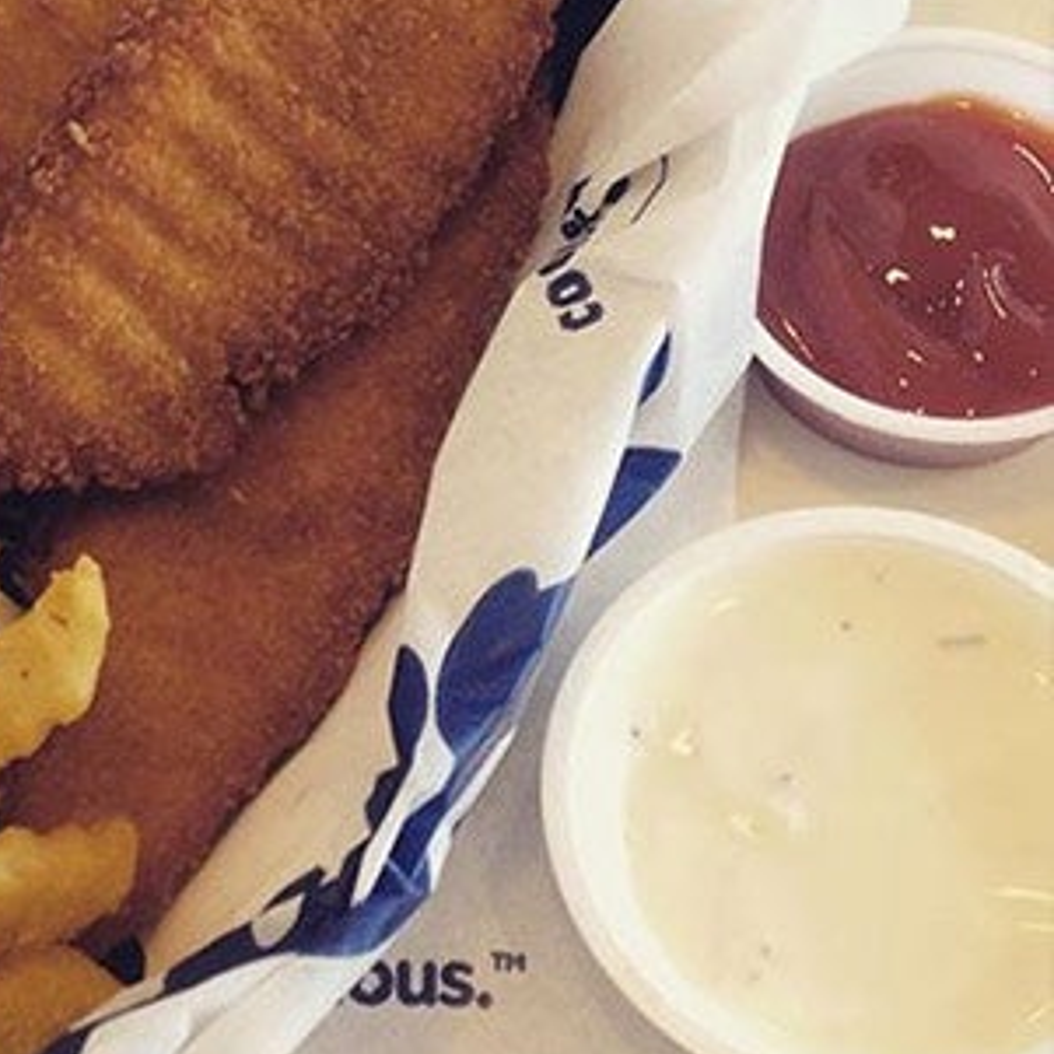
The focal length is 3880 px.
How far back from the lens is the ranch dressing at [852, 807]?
48.2cm.
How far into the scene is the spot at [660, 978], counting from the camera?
47.2cm.
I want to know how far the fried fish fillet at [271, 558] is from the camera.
49.0cm.
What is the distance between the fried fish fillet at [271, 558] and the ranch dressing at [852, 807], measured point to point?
7.9cm.
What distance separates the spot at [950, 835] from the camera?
48.1cm.
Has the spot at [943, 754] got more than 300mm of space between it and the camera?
Yes.
